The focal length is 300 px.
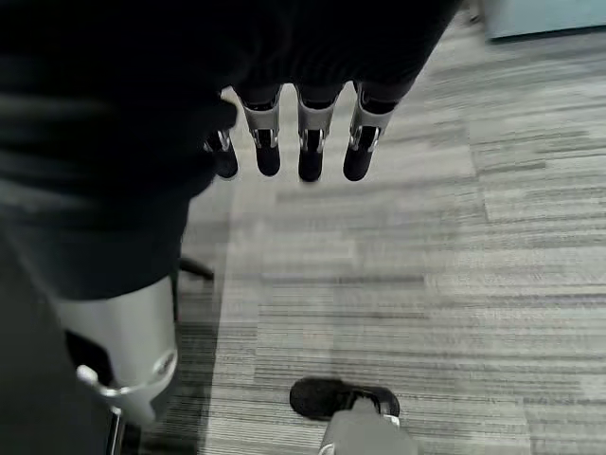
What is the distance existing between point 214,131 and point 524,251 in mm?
714

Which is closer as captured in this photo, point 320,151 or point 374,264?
point 320,151

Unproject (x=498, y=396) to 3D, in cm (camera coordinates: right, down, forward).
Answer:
(37.0, 27.6, 52.6)

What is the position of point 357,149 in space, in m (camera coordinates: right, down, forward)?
(0.035, -0.047, 0.154)

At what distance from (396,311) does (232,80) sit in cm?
61.6

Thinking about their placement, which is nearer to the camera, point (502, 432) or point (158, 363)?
point (158, 363)

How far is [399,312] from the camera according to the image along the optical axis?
0.60 meters

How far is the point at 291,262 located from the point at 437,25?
0.63m

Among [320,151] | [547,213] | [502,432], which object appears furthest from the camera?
[547,213]

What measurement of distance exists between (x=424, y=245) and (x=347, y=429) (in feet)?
1.47

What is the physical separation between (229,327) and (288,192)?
1.147ft

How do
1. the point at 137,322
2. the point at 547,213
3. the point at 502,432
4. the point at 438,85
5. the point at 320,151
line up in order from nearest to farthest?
the point at 137,322
the point at 320,151
the point at 502,432
the point at 547,213
the point at 438,85

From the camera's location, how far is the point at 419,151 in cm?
70.6

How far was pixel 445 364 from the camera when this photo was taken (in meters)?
0.56

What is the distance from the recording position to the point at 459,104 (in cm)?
72.2

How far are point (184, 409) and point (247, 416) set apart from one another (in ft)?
0.47

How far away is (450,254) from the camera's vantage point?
2.029 ft

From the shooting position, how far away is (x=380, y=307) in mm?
614

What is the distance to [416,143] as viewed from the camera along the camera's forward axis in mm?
714

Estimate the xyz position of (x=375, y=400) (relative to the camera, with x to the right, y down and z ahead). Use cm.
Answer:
(16.1, 29.6, 55.3)

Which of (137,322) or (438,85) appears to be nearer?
(137,322)

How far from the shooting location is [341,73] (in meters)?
0.07

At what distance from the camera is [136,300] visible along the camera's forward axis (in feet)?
0.23
